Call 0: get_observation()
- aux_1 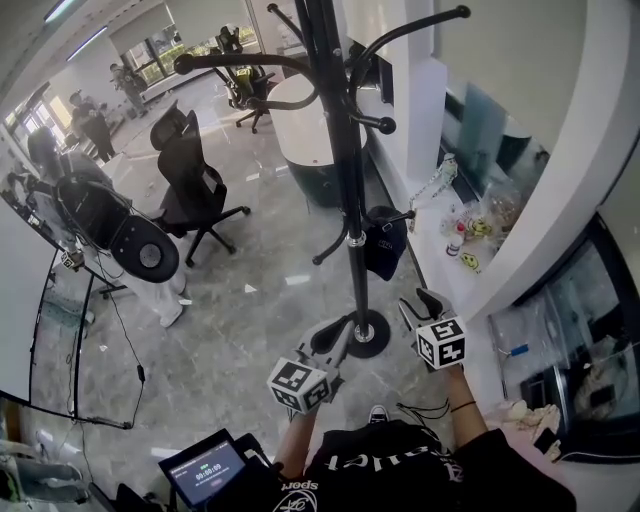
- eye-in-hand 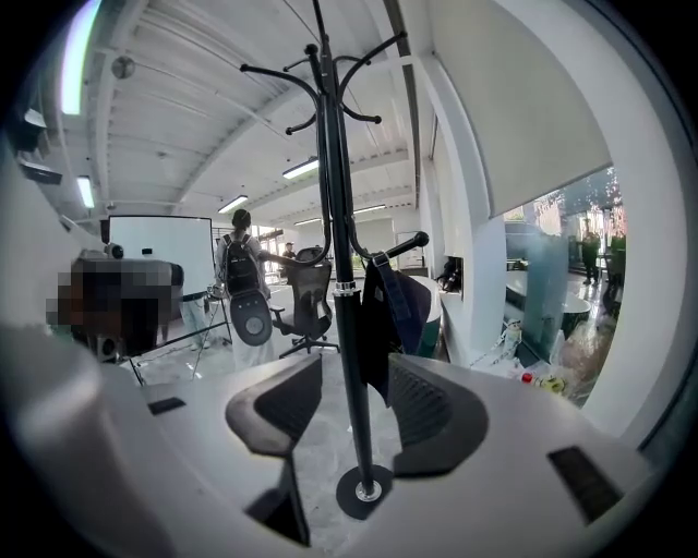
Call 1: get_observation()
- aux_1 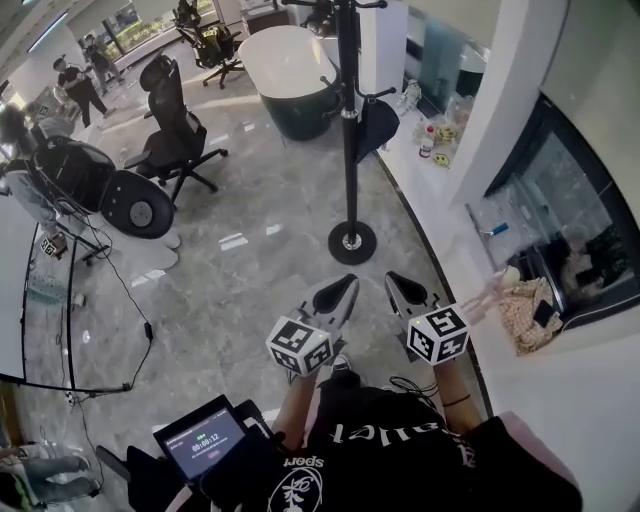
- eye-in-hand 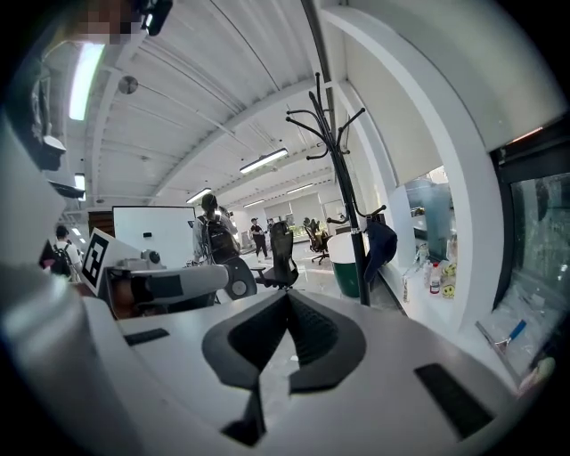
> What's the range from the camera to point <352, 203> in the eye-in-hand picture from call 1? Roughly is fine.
0.5 m
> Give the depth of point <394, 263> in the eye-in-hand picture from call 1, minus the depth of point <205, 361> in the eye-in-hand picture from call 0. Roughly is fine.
-0.5 m
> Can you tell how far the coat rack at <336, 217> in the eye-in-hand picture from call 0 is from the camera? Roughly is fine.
0.3 m
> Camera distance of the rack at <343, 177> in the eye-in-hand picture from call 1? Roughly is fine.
0.5 m
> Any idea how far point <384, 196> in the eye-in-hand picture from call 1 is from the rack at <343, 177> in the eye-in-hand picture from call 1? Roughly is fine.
0.9 m
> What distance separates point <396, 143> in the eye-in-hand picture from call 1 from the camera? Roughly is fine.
0.8 m
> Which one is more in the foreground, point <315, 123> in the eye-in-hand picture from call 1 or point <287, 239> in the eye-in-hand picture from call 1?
point <287, 239> in the eye-in-hand picture from call 1
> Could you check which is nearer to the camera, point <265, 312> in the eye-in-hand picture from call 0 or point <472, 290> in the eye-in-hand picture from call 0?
point <472, 290> in the eye-in-hand picture from call 0
